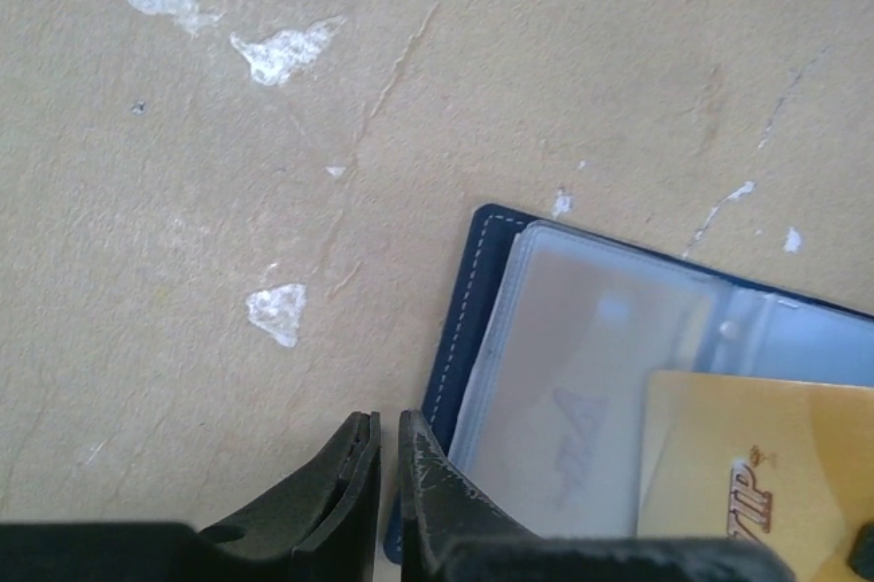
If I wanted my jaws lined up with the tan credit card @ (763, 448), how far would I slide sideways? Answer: Right by 96 mm
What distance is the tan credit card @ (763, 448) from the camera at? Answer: 147 mm
